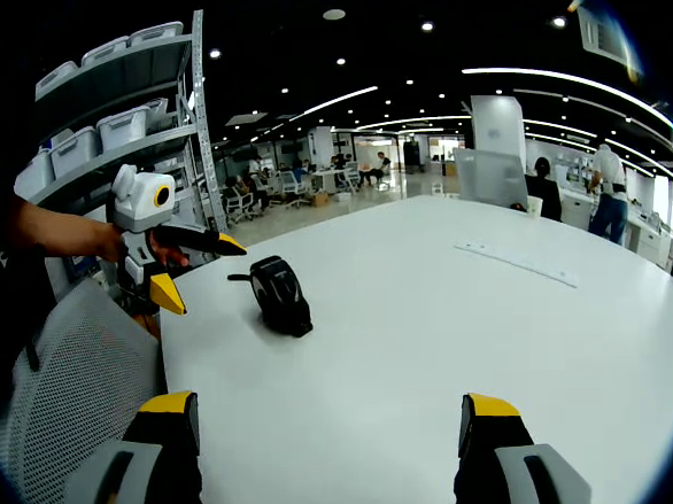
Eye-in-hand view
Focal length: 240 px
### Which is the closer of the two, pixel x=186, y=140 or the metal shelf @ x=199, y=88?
metal shelf @ x=199, y=88

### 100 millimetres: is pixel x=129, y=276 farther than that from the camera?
yes

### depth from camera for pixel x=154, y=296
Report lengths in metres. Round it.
0.18

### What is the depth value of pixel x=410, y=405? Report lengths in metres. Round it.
0.17

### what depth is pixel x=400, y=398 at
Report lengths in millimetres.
184

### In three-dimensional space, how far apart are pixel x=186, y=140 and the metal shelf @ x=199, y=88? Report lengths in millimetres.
316

